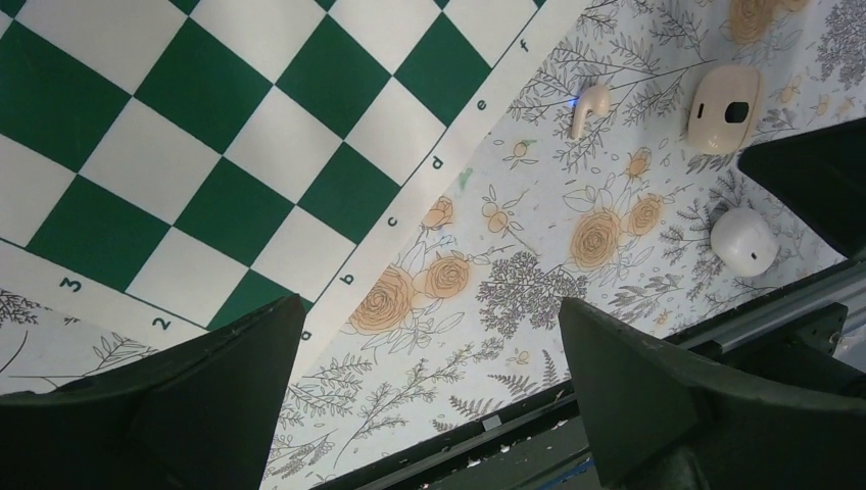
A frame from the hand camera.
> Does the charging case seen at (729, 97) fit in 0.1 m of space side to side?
Yes.
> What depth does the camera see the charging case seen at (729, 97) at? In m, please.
0.259 m.
